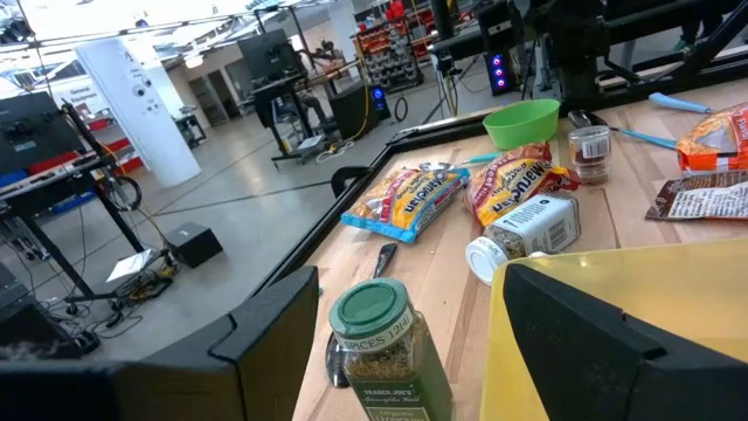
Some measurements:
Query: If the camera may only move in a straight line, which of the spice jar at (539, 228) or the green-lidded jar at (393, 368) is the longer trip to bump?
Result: the spice jar
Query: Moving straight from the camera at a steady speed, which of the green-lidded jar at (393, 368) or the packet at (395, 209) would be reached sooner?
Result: the green-lidded jar
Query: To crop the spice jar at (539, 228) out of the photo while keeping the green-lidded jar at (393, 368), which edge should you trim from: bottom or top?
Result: top
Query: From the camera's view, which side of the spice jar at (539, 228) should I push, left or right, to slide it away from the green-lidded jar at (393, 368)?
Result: left
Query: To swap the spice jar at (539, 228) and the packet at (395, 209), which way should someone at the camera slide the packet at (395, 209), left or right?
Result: right
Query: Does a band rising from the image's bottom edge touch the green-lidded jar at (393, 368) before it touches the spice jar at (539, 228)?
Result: yes
